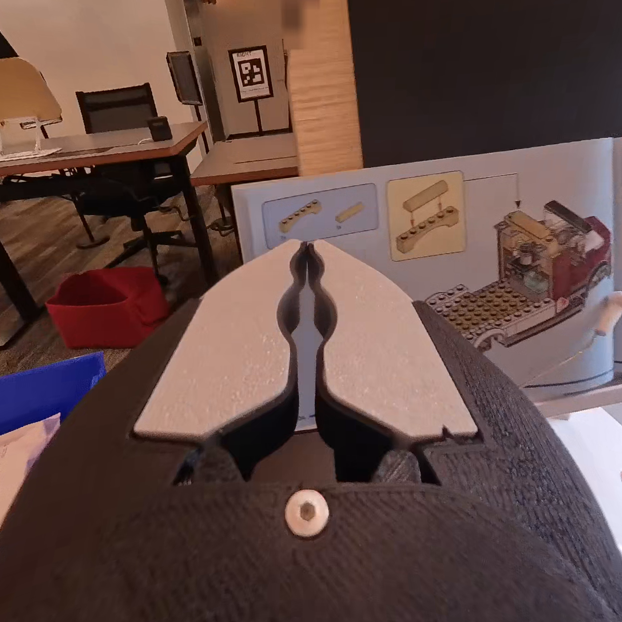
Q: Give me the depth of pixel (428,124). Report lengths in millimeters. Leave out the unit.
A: 157
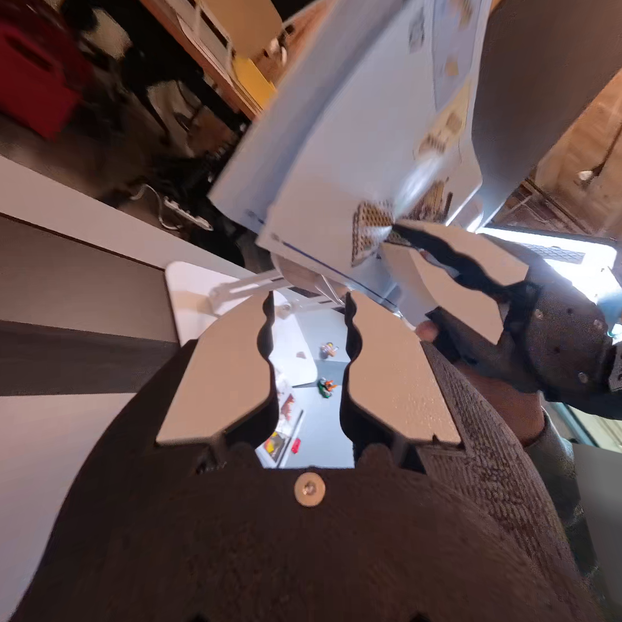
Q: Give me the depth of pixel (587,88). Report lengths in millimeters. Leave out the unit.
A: 257
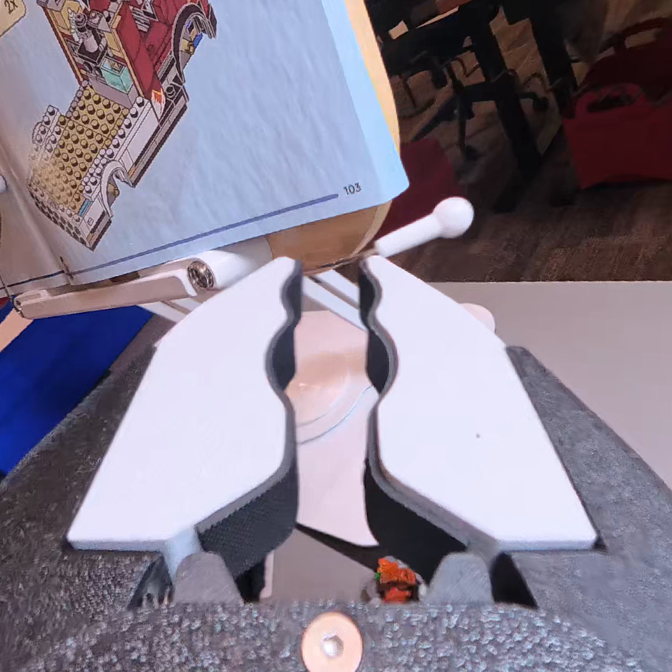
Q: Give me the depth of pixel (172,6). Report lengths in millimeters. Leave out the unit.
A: 133
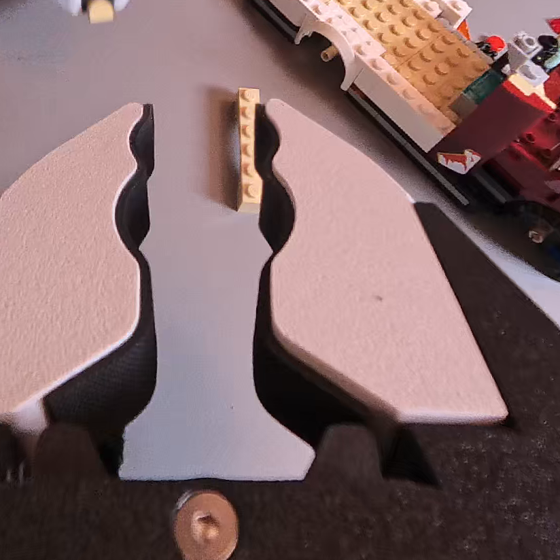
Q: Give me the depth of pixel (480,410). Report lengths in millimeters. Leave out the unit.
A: 73
